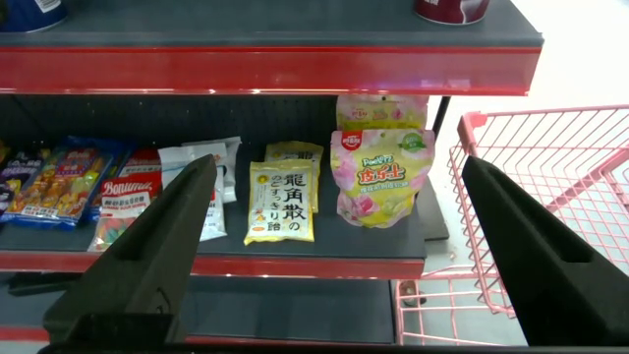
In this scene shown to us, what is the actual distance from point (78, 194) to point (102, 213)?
8.8 cm

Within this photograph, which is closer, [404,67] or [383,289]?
[404,67]

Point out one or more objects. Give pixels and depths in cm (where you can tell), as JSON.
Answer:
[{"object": "cart", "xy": [580, 188]}, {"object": "yellow packet", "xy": [285, 201], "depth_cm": 64.0}, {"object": "pink-and-green bag", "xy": [382, 161], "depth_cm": 52.9}]

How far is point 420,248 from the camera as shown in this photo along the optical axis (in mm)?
597

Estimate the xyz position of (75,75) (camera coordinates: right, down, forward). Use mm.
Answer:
(-207, -90, 282)

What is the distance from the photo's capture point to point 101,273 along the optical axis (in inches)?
2.86

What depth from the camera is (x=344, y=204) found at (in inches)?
23.96

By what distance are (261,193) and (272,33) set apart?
418 mm

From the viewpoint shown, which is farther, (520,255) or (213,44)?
(213,44)

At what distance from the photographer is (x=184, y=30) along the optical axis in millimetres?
278

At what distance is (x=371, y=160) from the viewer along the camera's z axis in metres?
0.528

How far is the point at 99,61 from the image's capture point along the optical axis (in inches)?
10.85

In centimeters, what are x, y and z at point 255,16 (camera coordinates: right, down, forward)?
(-5.2, -14.7, 29.4)

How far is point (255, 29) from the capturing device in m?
0.275

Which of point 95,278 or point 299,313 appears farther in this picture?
point 299,313

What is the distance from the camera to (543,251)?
82 millimetres

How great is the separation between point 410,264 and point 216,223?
36.8 cm

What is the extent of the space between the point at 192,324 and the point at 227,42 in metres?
0.859
